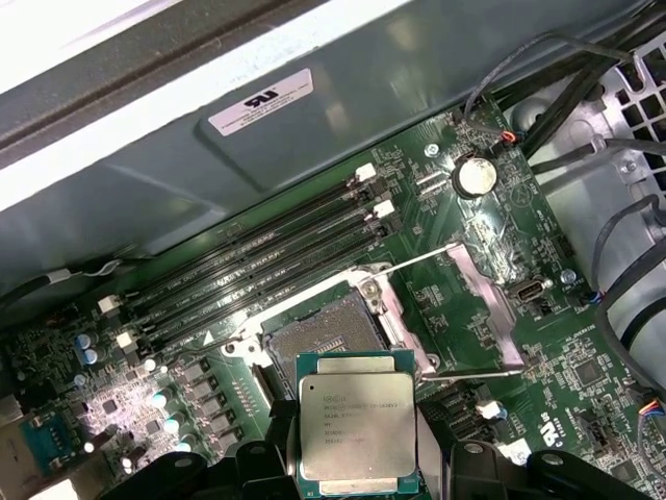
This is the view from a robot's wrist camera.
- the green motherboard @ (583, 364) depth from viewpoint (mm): 221
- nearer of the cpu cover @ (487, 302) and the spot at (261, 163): spot at (261, 163)
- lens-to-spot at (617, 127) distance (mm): 232
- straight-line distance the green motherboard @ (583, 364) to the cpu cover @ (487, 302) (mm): 62
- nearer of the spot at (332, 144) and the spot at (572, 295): spot at (332, 144)
